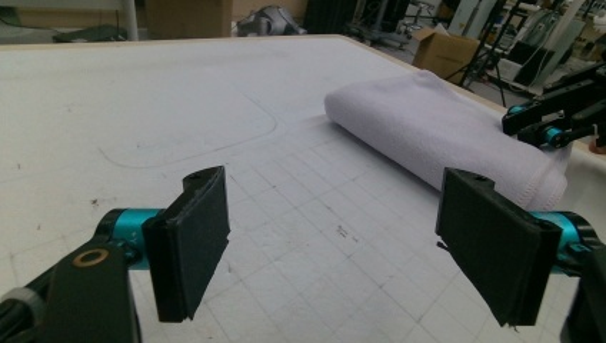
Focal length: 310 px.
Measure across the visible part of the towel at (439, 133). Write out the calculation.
True span: about 18.4 cm
Opposite edges: (350, 84), (558, 199)
Span in the image = sqrt((558 - 350)^2 + (199 - 84)^2) = 238 px
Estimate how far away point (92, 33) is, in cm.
191.1
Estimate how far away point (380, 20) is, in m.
3.55
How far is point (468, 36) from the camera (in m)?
3.55
